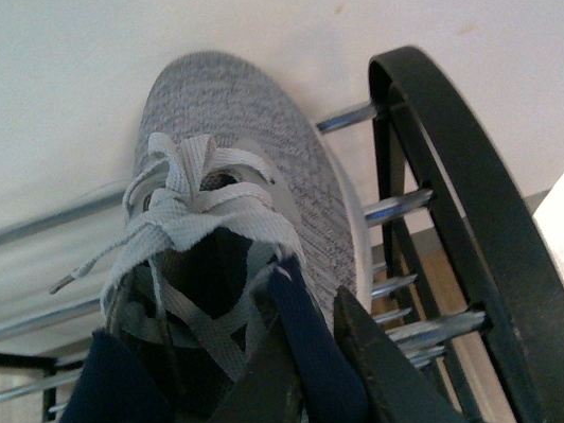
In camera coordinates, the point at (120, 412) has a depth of 0.080 m.
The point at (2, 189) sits 0.259 m from the camera.
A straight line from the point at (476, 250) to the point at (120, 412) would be 0.102 m long.
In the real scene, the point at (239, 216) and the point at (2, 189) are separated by 0.230 m, point to point.
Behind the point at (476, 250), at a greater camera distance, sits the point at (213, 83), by 0.062 m.
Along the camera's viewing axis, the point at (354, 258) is 0.147 m out.
